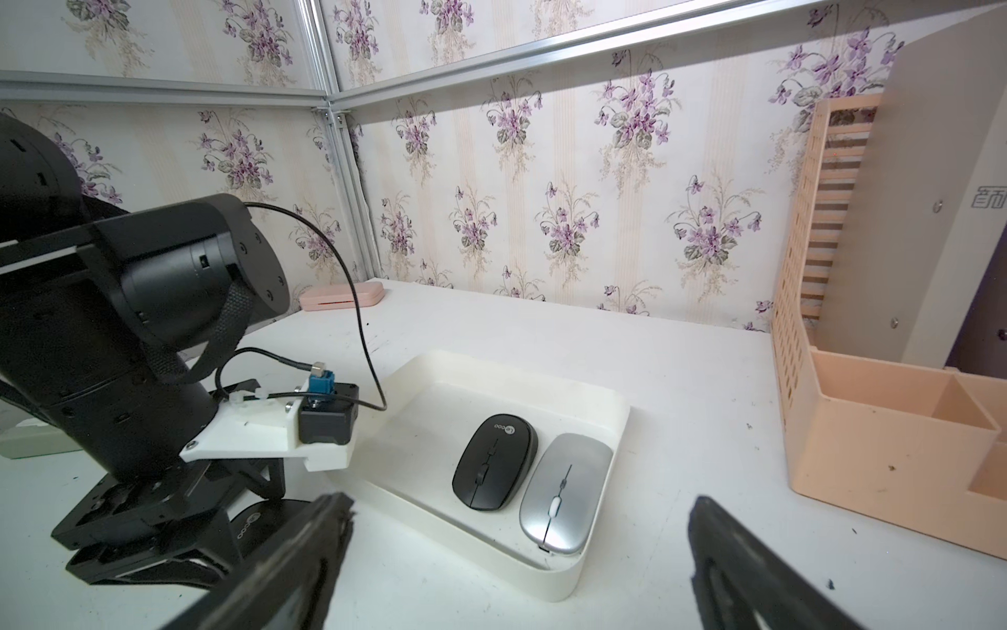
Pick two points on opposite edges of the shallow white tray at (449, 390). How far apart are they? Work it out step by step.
Real size ≈ 19.0 cm
Edge pixels: (443, 544), (534, 373)
Size in pixels = √((534 − 443)² + (544 − 373)²) = 194 px
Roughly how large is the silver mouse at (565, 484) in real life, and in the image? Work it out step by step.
Real size ≈ 10.5 cm
Edge pixels: (545, 549), (581, 435)
Size in pixels = √((581 − 545)² + (549 − 435)²) = 120 px
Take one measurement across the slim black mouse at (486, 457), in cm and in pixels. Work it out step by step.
Real size ≈ 5.8 cm
Edge pixels: (466, 446), (523, 478)
Size in pixels = √((523 − 466)² + (478 − 446)²) = 65 px
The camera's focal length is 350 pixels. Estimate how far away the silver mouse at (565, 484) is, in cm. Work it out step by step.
Distance = focal length × real size ÷ size in pixels = 350 × 10.5 ÷ 120 = 30.6 cm
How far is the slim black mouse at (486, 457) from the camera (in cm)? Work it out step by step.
Distance = focal length × real size ÷ size in pixels = 350 × 5.8 ÷ 65 = 31.2 cm
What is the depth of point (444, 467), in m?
0.342
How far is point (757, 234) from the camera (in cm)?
50.1
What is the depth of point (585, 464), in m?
0.317
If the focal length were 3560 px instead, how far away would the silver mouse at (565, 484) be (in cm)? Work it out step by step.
Distance = focal length × real size ÷ size in pixels = 3560 × 10.5 ÷ 120 = 311.5 cm
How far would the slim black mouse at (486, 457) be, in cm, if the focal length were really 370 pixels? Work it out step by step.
Distance = focal length × real size ÷ size in pixels = 370 × 5.8 ÷ 65 = 33.0 cm
